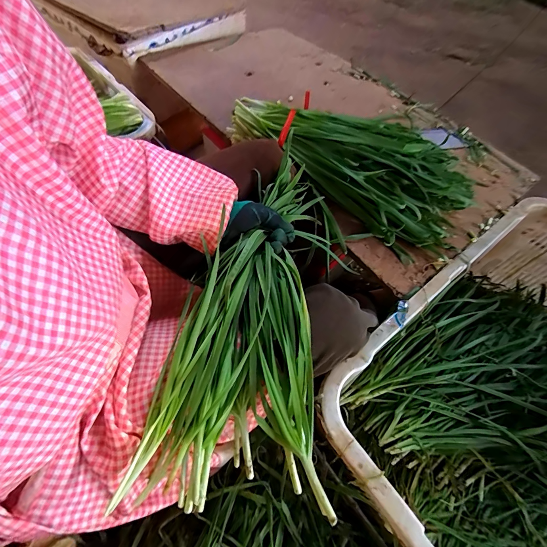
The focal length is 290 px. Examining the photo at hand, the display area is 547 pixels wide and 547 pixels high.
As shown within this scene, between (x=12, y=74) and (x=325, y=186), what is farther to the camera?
(x=325, y=186)

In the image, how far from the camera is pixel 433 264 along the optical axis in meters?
0.50

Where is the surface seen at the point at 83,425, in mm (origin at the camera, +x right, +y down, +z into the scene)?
(-190, 152, 290)

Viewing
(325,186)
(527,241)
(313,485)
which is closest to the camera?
(313,485)

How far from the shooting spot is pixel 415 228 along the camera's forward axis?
508 mm

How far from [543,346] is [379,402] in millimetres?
376

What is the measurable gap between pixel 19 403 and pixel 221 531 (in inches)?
12.65

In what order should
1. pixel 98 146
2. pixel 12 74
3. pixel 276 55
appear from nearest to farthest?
pixel 12 74 < pixel 98 146 < pixel 276 55

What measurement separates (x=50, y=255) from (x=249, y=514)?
1.382ft

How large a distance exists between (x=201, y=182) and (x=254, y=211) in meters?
0.08

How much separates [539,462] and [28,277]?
0.73 m

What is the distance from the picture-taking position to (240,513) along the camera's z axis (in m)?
0.41

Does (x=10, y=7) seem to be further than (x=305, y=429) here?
No

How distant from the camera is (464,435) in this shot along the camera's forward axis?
0.46 m

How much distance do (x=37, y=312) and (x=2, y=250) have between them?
0.04 metres

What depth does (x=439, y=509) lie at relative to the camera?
0.46 metres

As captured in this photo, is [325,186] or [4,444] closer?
[4,444]

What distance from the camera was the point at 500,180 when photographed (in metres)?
0.64

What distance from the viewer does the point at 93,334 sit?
0.24m

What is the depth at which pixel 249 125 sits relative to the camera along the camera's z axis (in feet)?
1.75

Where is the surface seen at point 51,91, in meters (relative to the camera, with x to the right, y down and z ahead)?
(-0.184, -0.151, 0.240)

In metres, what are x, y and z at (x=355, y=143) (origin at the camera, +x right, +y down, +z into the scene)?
(0.149, -0.236, 0.524)

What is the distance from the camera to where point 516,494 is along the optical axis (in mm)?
478
